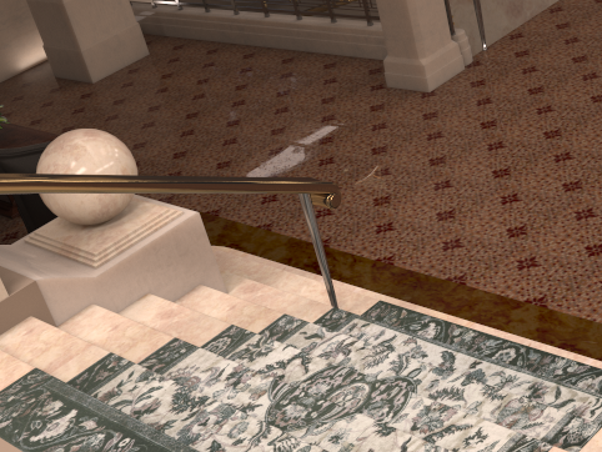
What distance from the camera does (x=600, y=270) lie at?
5750 mm

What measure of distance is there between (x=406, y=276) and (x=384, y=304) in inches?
20.4

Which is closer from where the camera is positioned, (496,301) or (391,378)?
(391,378)

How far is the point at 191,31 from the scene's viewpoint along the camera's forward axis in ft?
36.7

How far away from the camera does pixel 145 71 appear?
10694 millimetres

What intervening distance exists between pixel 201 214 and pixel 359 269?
161cm

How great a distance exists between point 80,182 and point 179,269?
51.6 inches

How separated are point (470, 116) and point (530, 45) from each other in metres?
1.28

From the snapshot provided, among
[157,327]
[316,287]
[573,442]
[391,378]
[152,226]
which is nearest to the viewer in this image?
[573,442]

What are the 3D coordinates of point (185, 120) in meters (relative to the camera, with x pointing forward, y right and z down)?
(9.28, -0.95, -0.86)

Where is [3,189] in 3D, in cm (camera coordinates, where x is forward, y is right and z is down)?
(423, -112, -13)

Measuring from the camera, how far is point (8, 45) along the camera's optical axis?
11.6 m

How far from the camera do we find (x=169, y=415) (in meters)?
4.14

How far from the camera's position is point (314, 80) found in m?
9.34

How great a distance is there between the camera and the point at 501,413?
4229 millimetres

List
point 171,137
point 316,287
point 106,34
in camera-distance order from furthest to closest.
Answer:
point 106,34 → point 171,137 → point 316,287

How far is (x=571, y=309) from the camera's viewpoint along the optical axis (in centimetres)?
551

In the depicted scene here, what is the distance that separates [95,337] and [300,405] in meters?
1.28

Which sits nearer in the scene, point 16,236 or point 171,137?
point 16,236

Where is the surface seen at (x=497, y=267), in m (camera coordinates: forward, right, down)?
(6.03, 1.09, 0.23)

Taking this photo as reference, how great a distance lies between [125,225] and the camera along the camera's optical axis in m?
5.66

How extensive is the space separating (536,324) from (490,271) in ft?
2.02

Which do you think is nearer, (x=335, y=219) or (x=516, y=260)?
(x=516, y=260)
